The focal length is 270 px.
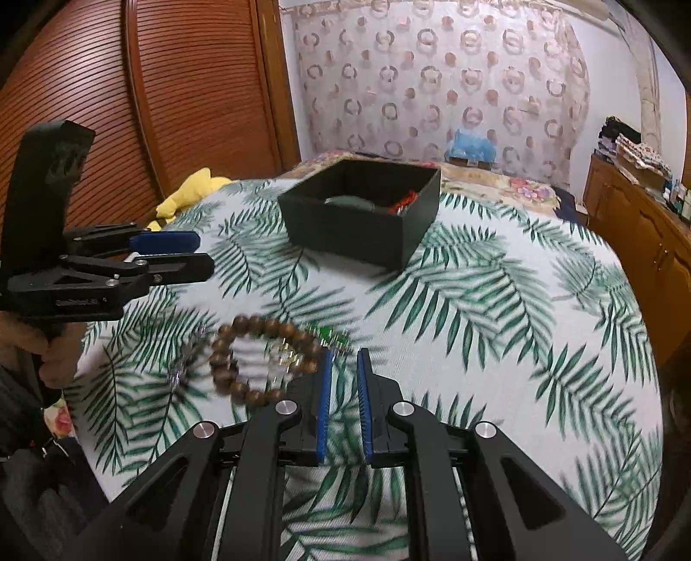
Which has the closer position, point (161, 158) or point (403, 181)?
point (403, 181)

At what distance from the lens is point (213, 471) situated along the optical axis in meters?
0.056

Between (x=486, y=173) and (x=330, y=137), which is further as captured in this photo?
(x=330, y=137)

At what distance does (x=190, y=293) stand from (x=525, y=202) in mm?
1249

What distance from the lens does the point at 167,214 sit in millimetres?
622

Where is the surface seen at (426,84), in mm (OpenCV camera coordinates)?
(610, -1521, 1450)

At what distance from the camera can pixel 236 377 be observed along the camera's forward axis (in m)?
0.160

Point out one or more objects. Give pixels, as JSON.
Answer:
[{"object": "brown wooden bead bracelet", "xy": [255, 358]}]

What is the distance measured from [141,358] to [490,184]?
4.465ft

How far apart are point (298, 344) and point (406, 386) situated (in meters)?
0.076

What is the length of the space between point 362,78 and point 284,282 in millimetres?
2160

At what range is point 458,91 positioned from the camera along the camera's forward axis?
4.562ft

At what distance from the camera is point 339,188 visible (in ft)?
1.057

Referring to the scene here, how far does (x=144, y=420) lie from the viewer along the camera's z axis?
141mm

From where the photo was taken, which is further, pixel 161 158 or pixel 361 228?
pixel 161 158

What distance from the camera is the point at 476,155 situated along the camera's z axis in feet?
5.161

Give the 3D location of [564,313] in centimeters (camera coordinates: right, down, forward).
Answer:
(18.6, 1.9, 16.7)

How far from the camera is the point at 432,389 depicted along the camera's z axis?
14.8 centimetres
